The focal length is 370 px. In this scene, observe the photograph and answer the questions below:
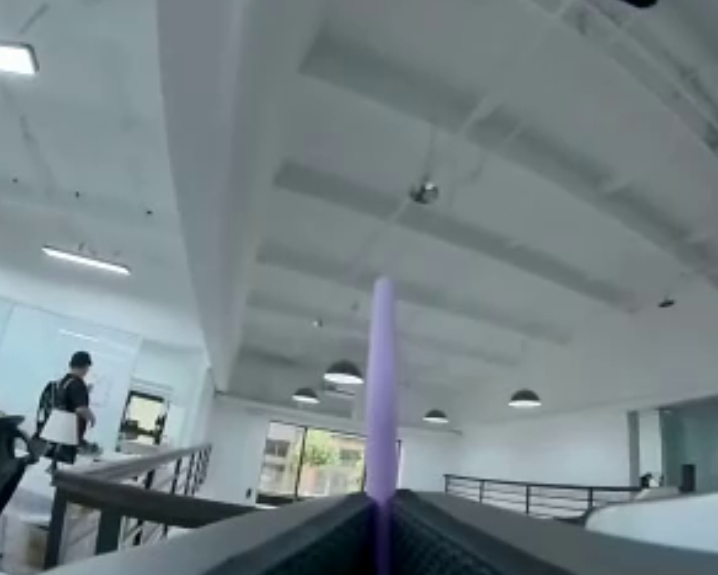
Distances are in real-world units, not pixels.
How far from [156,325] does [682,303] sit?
7725 mm

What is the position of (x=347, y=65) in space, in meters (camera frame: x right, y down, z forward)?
(-0.089, -1.564, 2.420)

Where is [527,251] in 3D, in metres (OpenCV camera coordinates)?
(2.078, -0.466, 4.333)

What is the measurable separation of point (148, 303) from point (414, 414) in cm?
528.7

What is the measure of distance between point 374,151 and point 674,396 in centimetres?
515.2

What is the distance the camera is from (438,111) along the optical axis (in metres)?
2.611

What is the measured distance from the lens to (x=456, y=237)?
407.9cm

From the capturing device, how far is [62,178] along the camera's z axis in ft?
12.778

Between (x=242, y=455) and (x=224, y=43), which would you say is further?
(x=242, y=455)

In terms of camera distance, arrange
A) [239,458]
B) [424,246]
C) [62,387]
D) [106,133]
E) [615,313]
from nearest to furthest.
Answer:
[62,387] < [106,133] < [424,246] < [615,313] < [239,458]

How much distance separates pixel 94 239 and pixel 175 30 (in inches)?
205.81

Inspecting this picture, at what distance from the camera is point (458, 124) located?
2666mm

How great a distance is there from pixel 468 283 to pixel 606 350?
8.963 feet

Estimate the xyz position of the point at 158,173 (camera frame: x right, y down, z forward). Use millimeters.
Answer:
(-2192, -1273, 3772)

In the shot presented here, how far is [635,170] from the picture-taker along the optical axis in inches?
107.90

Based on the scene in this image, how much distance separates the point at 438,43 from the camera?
2.198m

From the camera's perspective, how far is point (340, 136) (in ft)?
10.411

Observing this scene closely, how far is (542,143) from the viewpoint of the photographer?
278.1 centimetres

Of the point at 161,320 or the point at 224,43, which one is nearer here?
the point at 224,43

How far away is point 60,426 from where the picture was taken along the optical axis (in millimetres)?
1713

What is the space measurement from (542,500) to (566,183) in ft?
18.184

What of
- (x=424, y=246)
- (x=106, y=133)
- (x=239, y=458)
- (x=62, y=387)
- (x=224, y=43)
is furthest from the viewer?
(x=239, y=458)

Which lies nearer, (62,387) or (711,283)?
(62,387)
